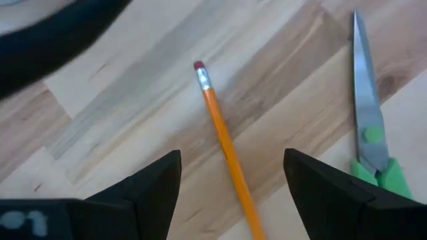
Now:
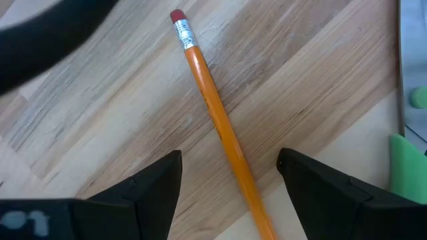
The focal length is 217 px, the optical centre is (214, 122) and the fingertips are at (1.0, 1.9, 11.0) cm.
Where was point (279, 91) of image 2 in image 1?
[271, 124]
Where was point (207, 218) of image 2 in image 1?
[211, 222]
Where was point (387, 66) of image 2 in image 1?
[348, 111]
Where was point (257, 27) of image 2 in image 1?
[256, 76]
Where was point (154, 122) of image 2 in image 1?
[173, 142]
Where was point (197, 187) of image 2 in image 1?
[203, 196]
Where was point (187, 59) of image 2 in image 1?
[204, 96]
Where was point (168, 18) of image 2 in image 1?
[191, 66]
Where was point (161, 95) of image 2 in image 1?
[181, 121]
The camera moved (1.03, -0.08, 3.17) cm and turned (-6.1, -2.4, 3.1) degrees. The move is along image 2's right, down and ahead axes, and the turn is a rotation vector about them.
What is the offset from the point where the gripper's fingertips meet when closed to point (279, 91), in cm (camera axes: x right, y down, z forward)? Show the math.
In image 1: (271, 124)
Lens distortion: small
Without the rotation = (271, 124) rotated by (6.1, 2.4, -3.1) degrees = (281, 97)
Disparity in y = 97 - 91 = 6 px, too small to triangulate
Estimated depth ≈ 9.7 cm
Right of the camera = (x - centre x) * depth / focal length = (279 - 214) * 9.7 / 217 = 2.9 cm
Down from the camera = (y - centre y) * depth / focal length = (91 - 122) * 9.7 / 217 = -1.4 cm
Offset = (right, down, depth) - fingertips = (2.9, -1.4, 9.7) - (1.0, 1.9, 11.0) = (1.9, -3.3, -1.3) cm
Between the fingers? no
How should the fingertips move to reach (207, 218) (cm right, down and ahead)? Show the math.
In image 1: (211, 222)
Lens distortion: small
Without the rotation = (211, 222) rotated by (6.1, 2.4, -3.1) degrees = (225, 195)
Disparity in y = 195 - 218 = -23 px
Pixels from centre = 195 - 122 = 73 px
Depth = (focal length * move down - pixels from centre * move ahead) / disparity = (217 * (-0.08) - 73 * 3.17) / (-23) = (-17.36 - 231.41) / (-23) = -248.77 / (-23) = 10.8 cm
Right of the camera = (x - centre x) * depth / focal length = (207 - 214) * 10.8 / 217 = -0.3 cm
Down from the camera = (y - centre y) * depth / focal length = (218 - 122) * 10.8 / 217 = 4.8 cm
Offset = (right, down, depth) - fingertips = (-0.3, 4.8, 10.8) - (1.0, 1.9, 11.0) = (-1.3, 2.9, -0.2) cm
Between the fingers? no
